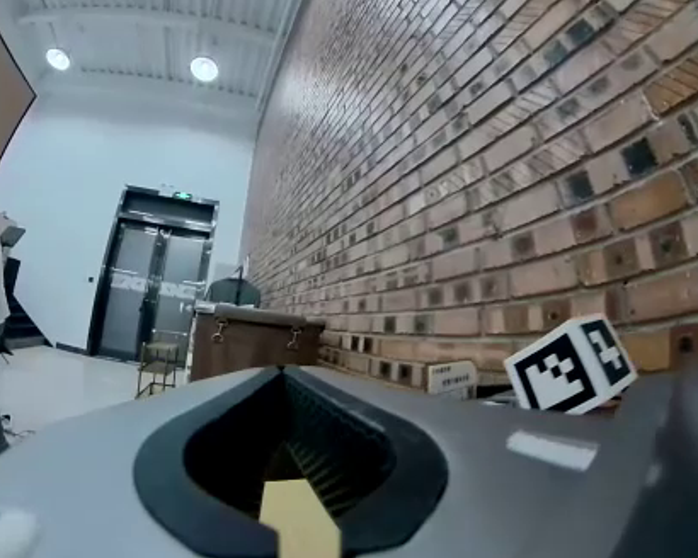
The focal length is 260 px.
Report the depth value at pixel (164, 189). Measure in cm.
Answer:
357.7
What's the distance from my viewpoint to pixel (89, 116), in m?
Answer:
2.702
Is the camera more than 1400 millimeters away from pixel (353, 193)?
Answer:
No
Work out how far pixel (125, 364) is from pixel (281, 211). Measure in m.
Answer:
3.742
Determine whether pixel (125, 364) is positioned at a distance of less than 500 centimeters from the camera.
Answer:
Yes
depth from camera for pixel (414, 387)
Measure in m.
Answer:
0.606
